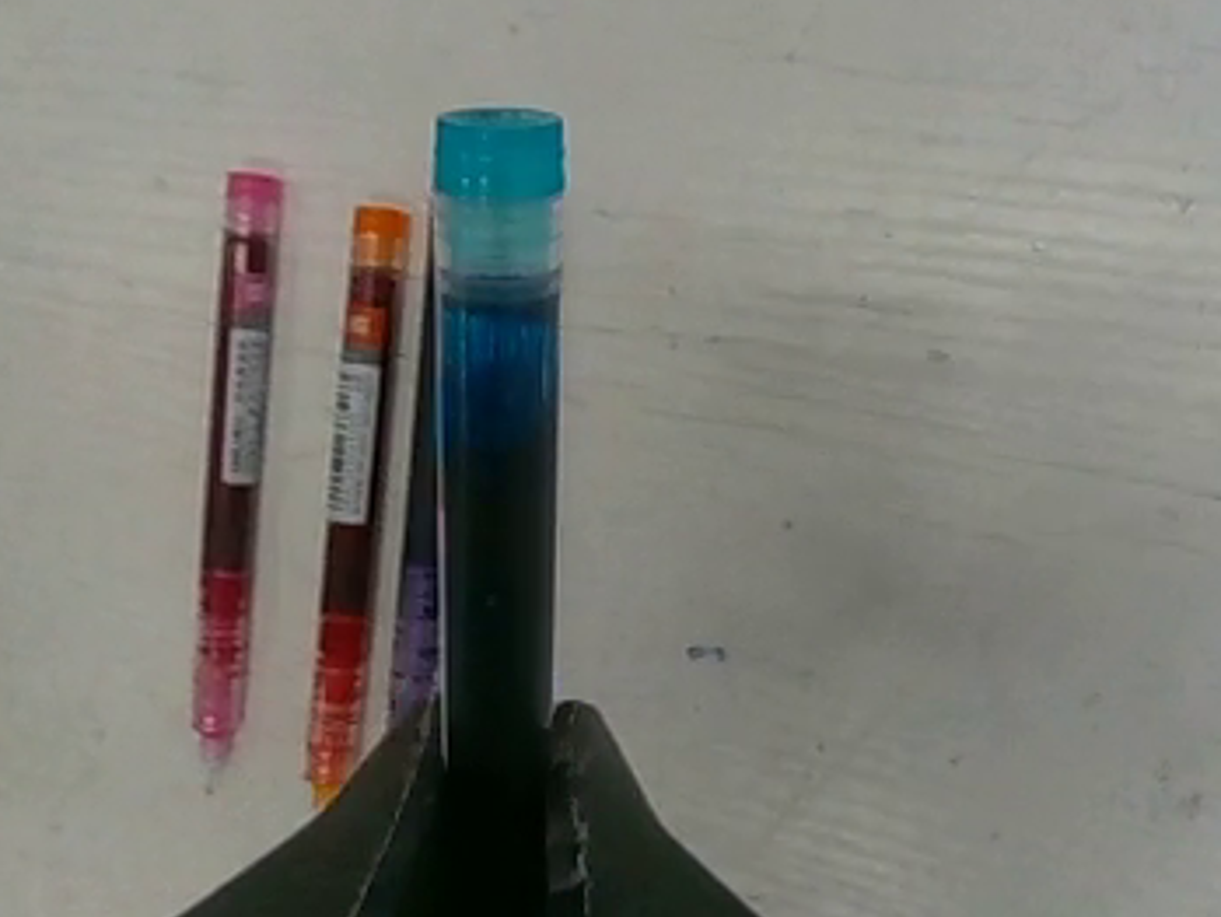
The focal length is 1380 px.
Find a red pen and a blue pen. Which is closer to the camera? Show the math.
Red pen: at (257, 194), depth ≈ 25.7 cm
Blue pen: at (498, 159), depth ≈ 10.4 cm
Comparison: 10.4 < 25.7
Answer: blue pen
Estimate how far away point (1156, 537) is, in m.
0.22
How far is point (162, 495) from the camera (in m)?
0.28
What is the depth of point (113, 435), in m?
0.28
